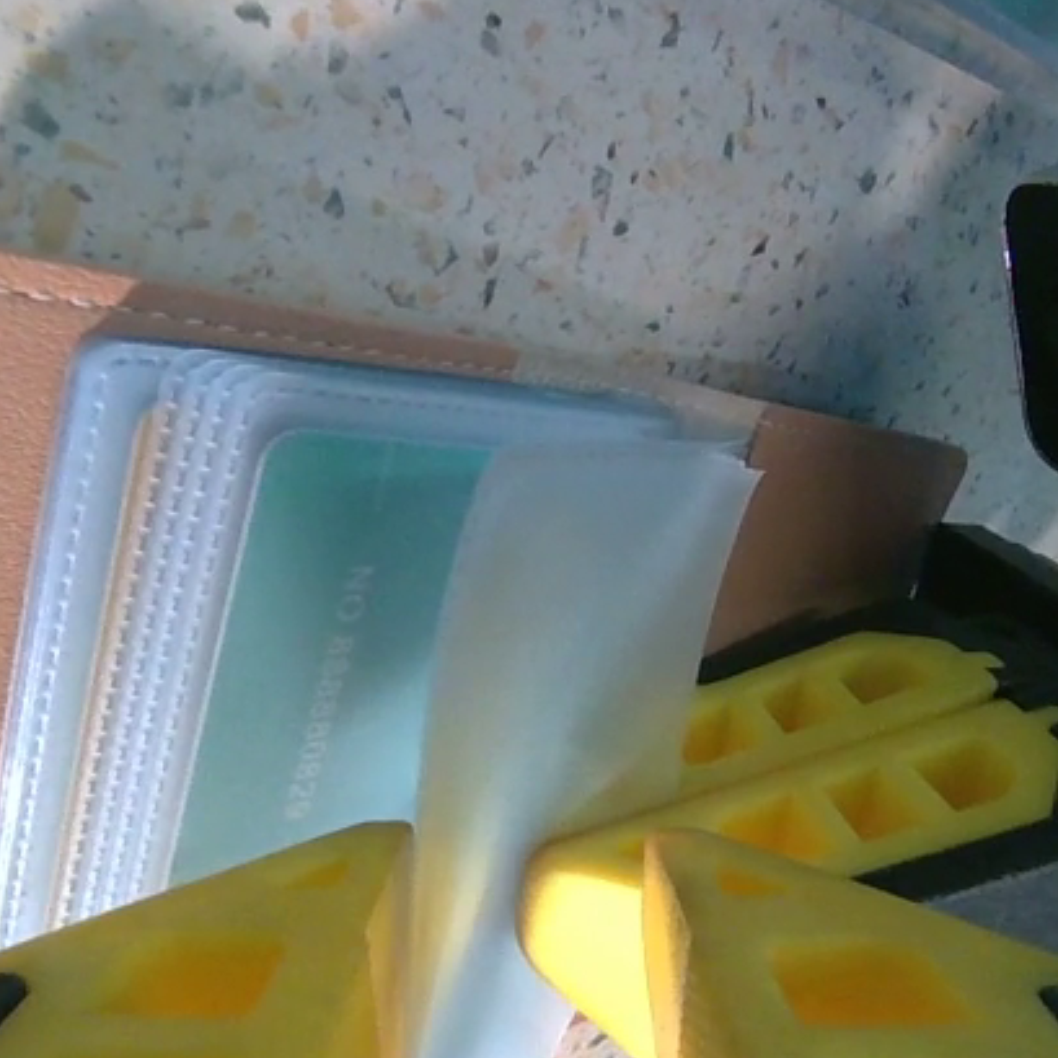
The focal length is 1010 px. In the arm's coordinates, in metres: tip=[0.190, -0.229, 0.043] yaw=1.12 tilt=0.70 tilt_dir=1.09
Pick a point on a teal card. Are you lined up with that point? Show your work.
Teal card: at (334, 642)
Spot straight below the gripper: (424, 782)
Error right in the picture ≈ -0.005 m
Error up in the picture ≈ 0.015 m
Picture right, in the arm's axes = (cos(yaw), sin(yaw)) = (cos(1.12), sin(1.12)) = (0.436, 0.900)
Picture up, in the arm's axes = (-sin(yaw), cos(yaw)) = (-0.900, 0.436)
Move = error right · picture right + error up · picture up = -0.005 · (0.436, 0.900) + 0.015 · (-0.900, 0.436) = (-0.016, 0.002) m
Goal = tip + move = (0.190, -0.229) + (-0.016, 0.002) = (0.174, -0.227) m
Length of the move = √((-0.016)² + 0.002²) = 0.016 m
Lined up (within 0.02 m)? 0.016 < 0.02, so yes
